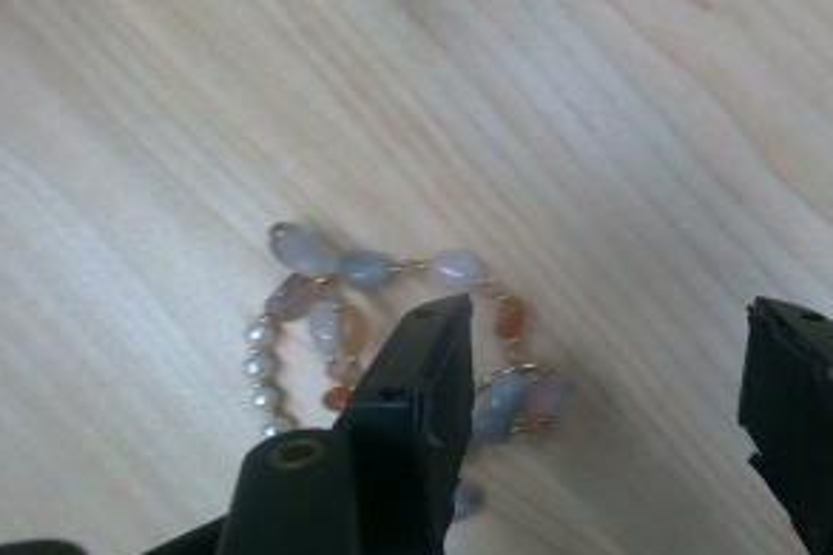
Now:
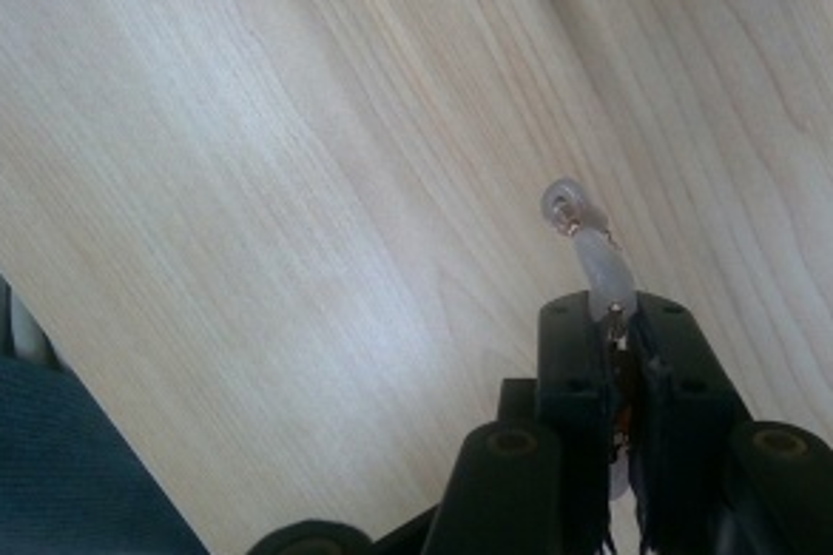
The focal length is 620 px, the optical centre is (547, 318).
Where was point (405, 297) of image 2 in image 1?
[199, 369]
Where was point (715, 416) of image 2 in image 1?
on the gripper
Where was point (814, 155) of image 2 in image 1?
[735, 34]
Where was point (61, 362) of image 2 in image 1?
out of view
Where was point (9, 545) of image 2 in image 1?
out of view
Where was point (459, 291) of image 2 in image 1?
[282, 339]
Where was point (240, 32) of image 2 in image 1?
out of view
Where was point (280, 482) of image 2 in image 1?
out of view
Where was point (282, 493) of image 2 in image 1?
out of view
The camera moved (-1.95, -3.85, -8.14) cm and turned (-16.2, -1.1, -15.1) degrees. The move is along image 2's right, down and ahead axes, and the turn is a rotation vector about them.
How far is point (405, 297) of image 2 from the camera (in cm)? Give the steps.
Same point in image 1: (199, 369)
Lens distortion: small
Without the rotation = (199, 369) rotated by (16.2, 1.1, 15.1) degrees = (224, 100)
Disparity in y = 100 - 297 = -197 px
Pixels from centre = 100 - 318 = -218 px
Depth = (focal length * move down - pixels from centre * move ahead) / disparity = (620 * (-3.85) - (-218) * (-8.14)) / (-197) = (-2387 - 1774.52) / (-197) = -4161.52 / (-197) = 21.1 cm
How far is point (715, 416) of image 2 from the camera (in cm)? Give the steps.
Same point in image 1: it moves with the camera, so can't triangulate
Estimated depth: about 8.0 cm
